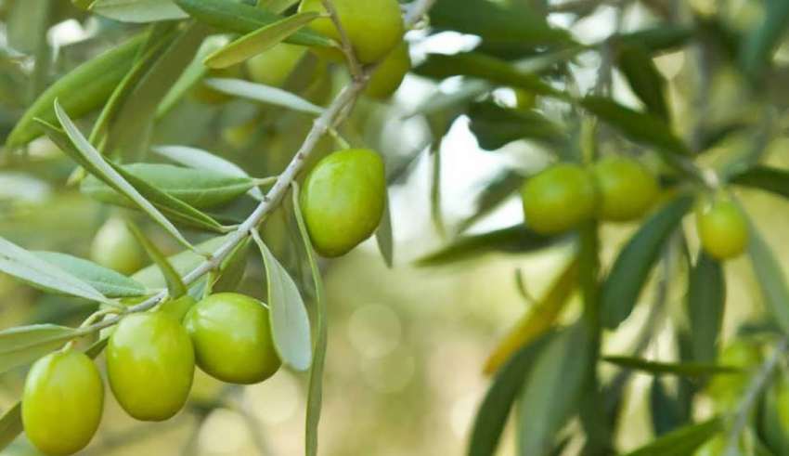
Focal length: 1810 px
I'm curious how wide the ripe green olive at (x=150, y=365) is. (Unit: cm)
Answer:
1.9 cm.
From end to end, how long is the narrow green leaf at (x=174, y=186) (cm)?
Answer:
4.1 cm.
Which is farther from the spot the photo was taken from, the dark green leaf at (x=489, y=244) or the narrow green leaf at (x=174, y=186)?
Answer:
The dark green leaf.
